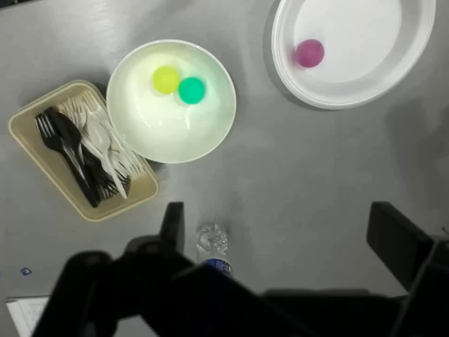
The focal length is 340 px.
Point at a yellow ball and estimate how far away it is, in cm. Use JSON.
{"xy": [166, 78], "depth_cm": 49.0}
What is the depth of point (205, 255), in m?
0.620
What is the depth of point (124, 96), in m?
0.496
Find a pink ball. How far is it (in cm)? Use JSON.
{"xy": [310, 49], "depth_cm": 48.2}
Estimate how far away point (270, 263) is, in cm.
74.0
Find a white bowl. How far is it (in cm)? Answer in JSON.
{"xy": [172, 131], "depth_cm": 54.3}
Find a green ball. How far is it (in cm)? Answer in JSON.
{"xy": [191, 88], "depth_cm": 49.2}
